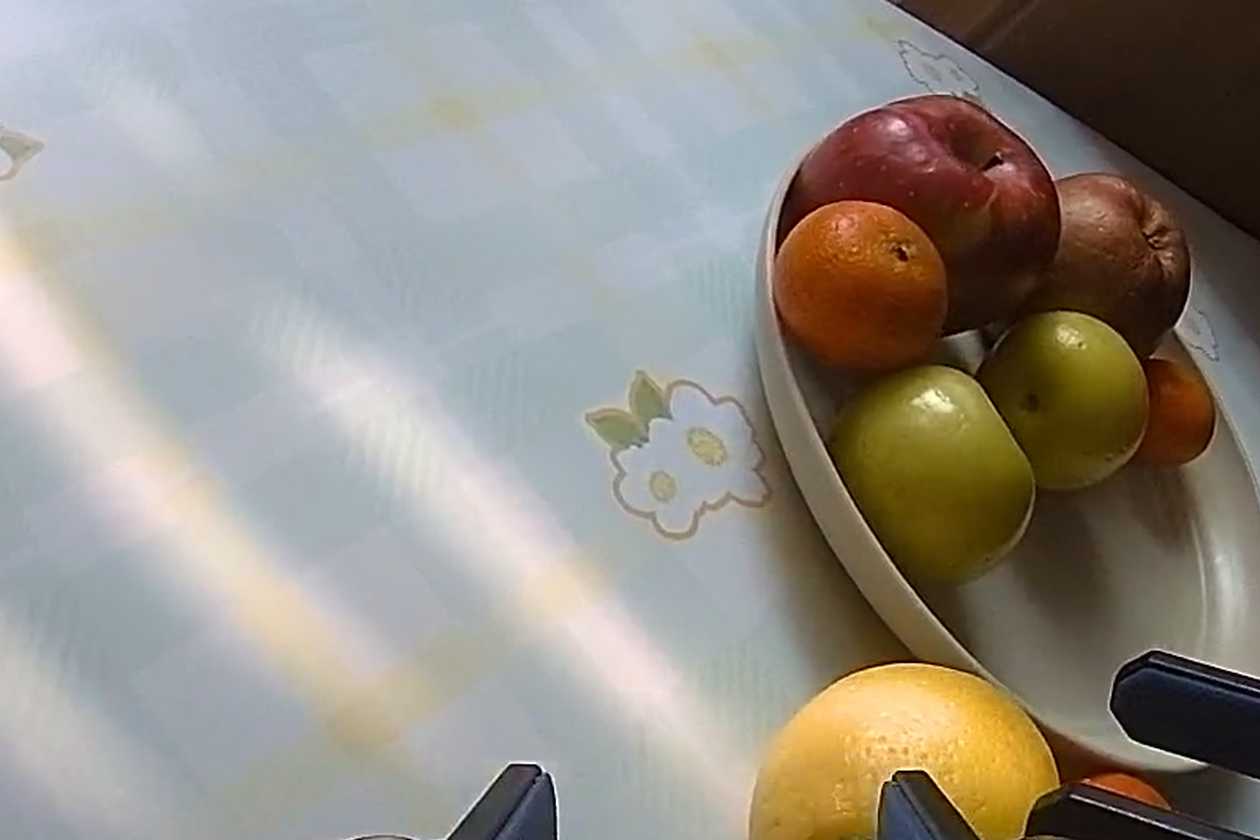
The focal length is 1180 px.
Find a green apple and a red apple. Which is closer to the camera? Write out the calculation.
Green apple: pixel (933, 468), depth ≈ 23.8 cm
Red apple: pixel (941, 161), depth ≈ 26.4 cm
Comparison: 23.8 < 26.4
Answer: green apple
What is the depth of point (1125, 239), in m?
0.307
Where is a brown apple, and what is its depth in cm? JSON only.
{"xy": [1126, 261], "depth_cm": 30.6}
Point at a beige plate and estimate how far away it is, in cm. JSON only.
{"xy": [1143, 561], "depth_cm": 34.1}
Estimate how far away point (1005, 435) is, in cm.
24.5
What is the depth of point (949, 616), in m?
0.278
